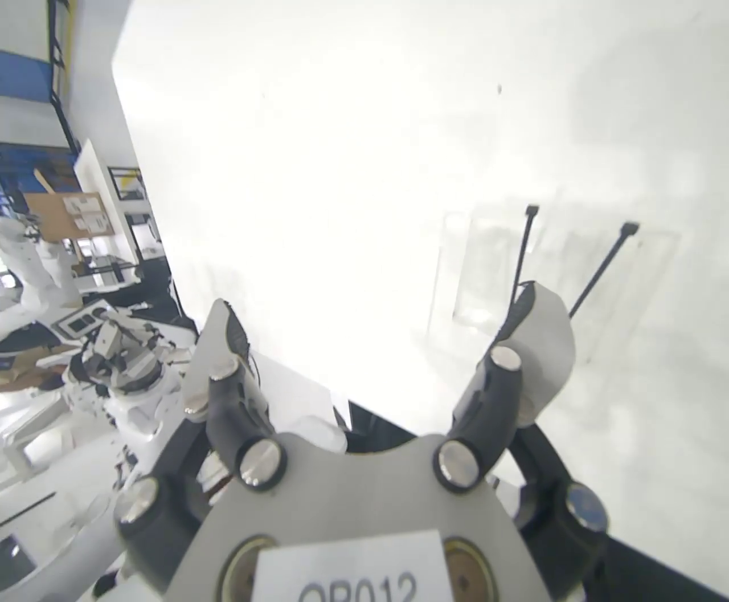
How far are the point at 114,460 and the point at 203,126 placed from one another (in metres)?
5.182

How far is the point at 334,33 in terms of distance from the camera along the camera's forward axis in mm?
202

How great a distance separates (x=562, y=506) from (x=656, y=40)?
18.2 centimetres

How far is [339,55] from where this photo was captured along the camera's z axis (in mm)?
204

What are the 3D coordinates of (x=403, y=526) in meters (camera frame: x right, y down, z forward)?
(0.006, 0.051, 0.054)

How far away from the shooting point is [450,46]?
155 mm

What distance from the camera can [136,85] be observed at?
455 mm

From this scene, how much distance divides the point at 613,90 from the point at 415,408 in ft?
0.876

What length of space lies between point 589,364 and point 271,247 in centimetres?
35.6

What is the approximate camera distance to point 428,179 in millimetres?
188

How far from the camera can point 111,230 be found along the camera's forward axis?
1409 millimetres

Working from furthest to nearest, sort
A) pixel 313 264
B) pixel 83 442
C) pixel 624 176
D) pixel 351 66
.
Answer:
pixel 83 442, pixel 313 264, pixel 351 66, pixel 624 176

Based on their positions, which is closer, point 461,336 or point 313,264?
point 461,336

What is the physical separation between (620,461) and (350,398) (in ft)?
0.820

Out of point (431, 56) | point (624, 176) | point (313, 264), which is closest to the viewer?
point (624, 176)

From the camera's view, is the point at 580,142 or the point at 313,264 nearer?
the point at 580,142

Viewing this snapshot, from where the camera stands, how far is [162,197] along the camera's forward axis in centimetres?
54.1

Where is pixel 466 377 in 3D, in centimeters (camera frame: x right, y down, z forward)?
(7.4, 7.9, 21.2)

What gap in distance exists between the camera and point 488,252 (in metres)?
0.176

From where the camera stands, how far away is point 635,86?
11.6cm

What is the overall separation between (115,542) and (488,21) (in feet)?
3.064

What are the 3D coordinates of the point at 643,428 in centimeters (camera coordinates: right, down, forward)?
(15.4, 8.3, 14.6)

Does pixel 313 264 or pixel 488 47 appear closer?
pixel 488 47
